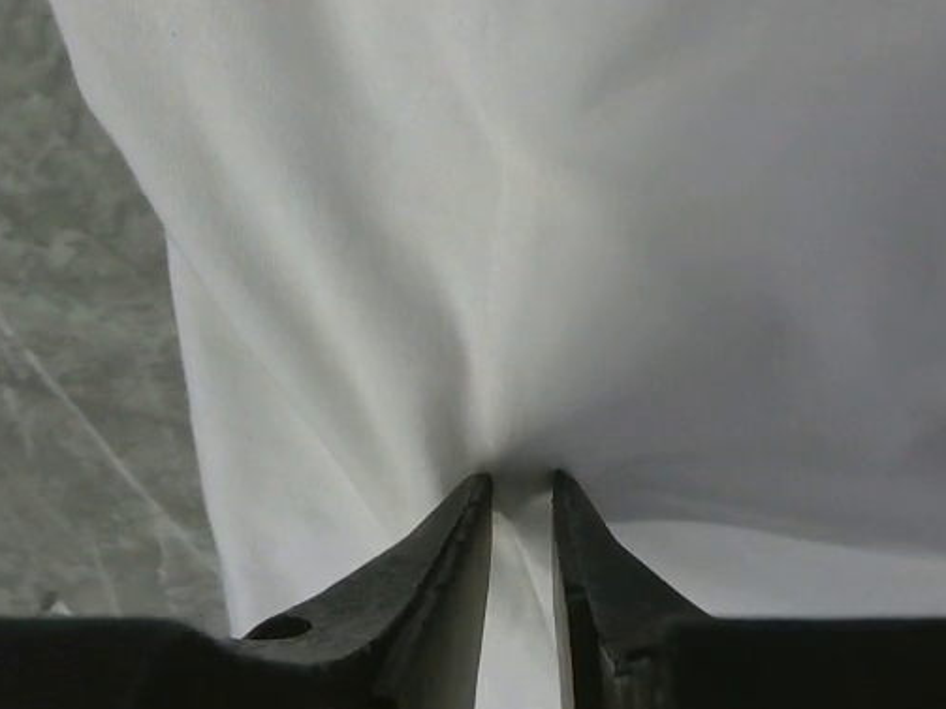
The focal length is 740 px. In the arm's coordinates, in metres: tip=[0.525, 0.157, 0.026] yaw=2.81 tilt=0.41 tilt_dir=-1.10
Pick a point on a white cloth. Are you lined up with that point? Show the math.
White cloth: at (749, 241)
Going straight down, the gripper lands at: (525, 482)
Error right in the image ≈ 0.037 m
Error up in the image ≈ 0.056 m
Image right, in the arm's axes = (cos(yaw), sin(yaw)) = (cos(2.81), sin(2.81)) = (-0.946, 0.326)
Image up, in the arm's axes = (-sin(yaw), cos(yaw)) = (-0.326, -0.946)
Move = error right × image right + error up × image up = 0.037 × (-0.946, 0.326) + 0.056 × (-0.326, -0.946) = (-0.053, -0.041) m
New position = tip + move = (0.525, 0.157) + (-0.053, -0.041) = (0.472, 0.116) m
Distance to move = √((-0.053)² + (-0.041)²) = 0.067 m
Lined up (within 0.02 m)? 0.067 ≥ 0.02, so no
